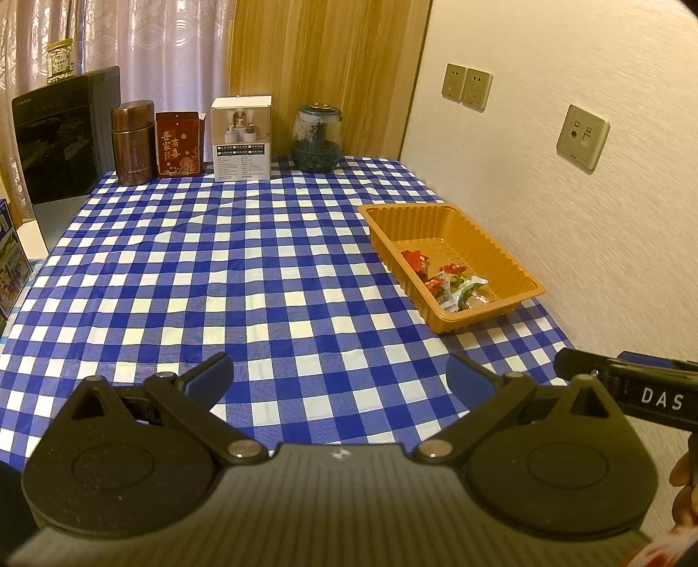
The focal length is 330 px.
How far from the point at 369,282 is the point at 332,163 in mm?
420

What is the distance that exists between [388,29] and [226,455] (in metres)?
0.942

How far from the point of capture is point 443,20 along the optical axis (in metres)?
0.622

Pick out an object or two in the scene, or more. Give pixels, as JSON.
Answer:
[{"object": "black appliance", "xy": [61, 153]}]

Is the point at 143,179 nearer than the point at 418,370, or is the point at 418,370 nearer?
the point at 418,370

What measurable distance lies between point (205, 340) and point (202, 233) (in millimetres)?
241

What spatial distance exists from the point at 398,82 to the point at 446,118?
0.201m

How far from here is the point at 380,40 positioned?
0.696 metres

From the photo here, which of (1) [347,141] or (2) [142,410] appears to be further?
(1) [347,141]

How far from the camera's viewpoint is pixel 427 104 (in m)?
0.773

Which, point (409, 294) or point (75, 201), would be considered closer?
point (409, 294)

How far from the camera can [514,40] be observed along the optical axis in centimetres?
44.2

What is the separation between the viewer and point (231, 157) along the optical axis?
67.8cm

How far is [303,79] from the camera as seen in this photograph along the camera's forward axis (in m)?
0.725

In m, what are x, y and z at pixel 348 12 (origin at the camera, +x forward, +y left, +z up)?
(0.625, -0.023, 0.665)

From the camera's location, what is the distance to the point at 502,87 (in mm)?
512

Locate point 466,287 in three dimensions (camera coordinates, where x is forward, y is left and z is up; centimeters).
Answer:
(45.8, -18.8, -1.8)

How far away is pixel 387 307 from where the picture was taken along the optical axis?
1.490 ft
